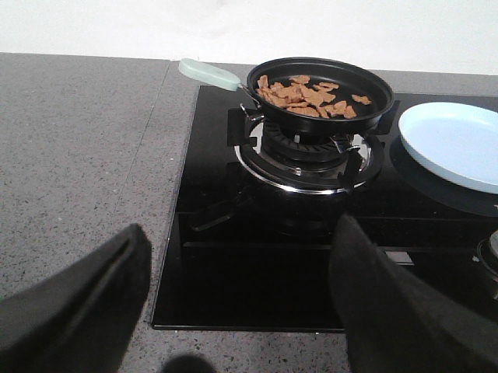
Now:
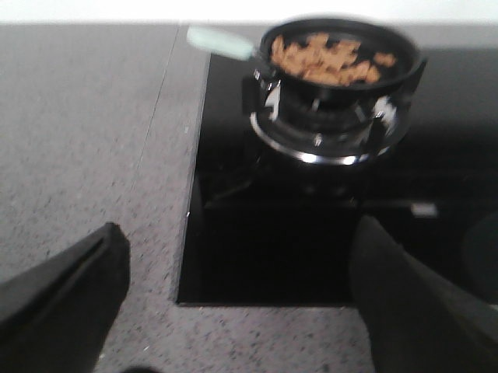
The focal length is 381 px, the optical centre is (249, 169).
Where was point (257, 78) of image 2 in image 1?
[243, 108]
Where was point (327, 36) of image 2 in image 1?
[308, 79]
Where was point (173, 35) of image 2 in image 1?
[164, 70]
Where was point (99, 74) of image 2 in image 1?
[89, 104]
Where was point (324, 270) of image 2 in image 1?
[300, 296]
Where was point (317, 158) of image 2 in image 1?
[297, 189]
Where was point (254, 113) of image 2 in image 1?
[237, 146]
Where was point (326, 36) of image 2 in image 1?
[307, 78]
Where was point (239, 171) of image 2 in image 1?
[221, 198]
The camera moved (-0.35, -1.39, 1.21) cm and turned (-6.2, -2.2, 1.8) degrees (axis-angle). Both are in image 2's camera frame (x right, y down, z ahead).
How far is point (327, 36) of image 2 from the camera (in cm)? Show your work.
Same point in image 1: (308, 79)
Lens distortion: small
With the camera's turn undone = (308, 79) rotated by (6.2, 2.2, -1.8) degrees = (322, 31)
Disparity in x = 322 - 327 = -5 px, too small to triangulate
Depth: about 45.8 cm
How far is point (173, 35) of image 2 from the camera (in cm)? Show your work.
Same point in image 1: (164, 70)
Lens distortion: small
With the camera's turn undone = (164, 70) rotated by (6.2, 2.2, -1.8) degrees = (173, 28)
Disparity in y = 28 - 35 = -7 px, too small to triangulate
Depth: about 62.2 cm
